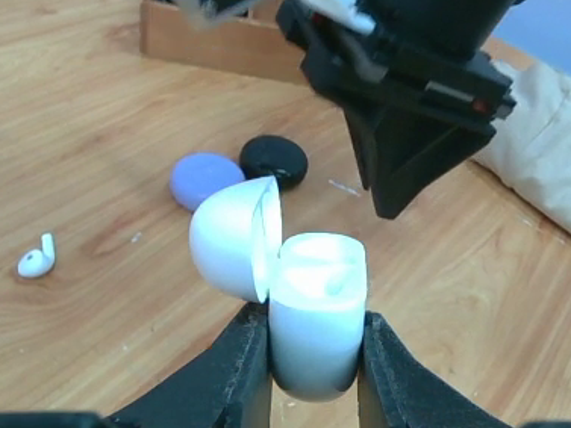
<question>Verify: the spot at pixel (320, 135) has smaller depth from the camera than the spot at pixel (467, 133).
A) No B) Yes</question>
<answer>A) No</answer>
<question>Compared with the spot at pixel (62, 142), is the spot at pixel (106, 357) farther from the camera?
A) Yes B) No</question>
<answer>B) No</answer>
<question>Is the distance from the camera to the spot at pixel (214, 321) greater than the distance to the spot at pixel (368, 259)?
A) Yes B) No</question>
<answer>B) No</answer>
<question>Depth reading at the spot at pixel (43, 289)?
A) 101.9 cm B) 47.8 cm C) 32.8 cm D) 69.8 cm</question>
<answer>C) 32.8 cm</answer>
